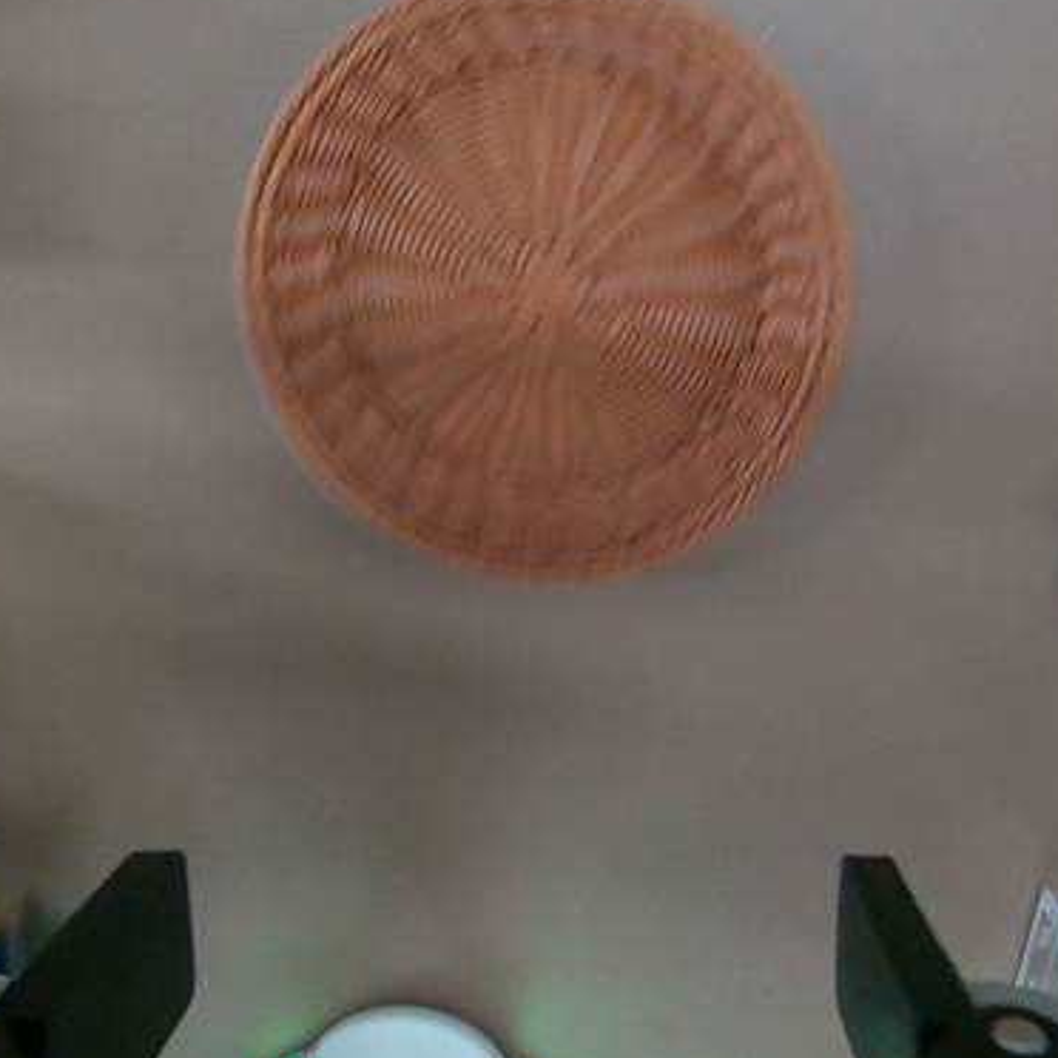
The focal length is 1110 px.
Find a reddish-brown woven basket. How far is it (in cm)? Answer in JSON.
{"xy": [544, 254], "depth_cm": 55.8}
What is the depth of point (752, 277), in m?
0.559
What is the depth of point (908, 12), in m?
0.530
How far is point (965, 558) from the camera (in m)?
0.626
